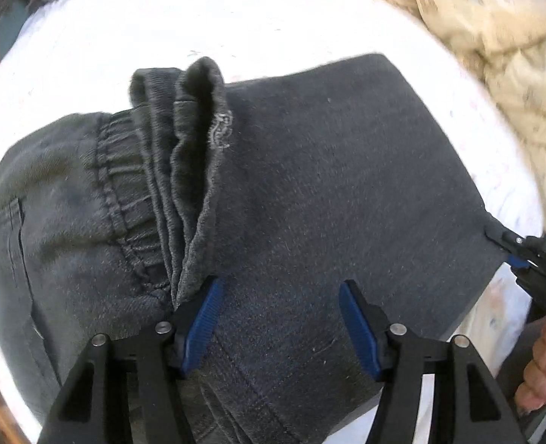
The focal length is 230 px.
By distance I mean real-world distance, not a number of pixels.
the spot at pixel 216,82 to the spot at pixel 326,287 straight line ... 136 mm
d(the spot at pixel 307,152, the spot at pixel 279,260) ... 70 mm
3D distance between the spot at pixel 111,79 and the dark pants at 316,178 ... 203 mm
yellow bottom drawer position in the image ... not in frame
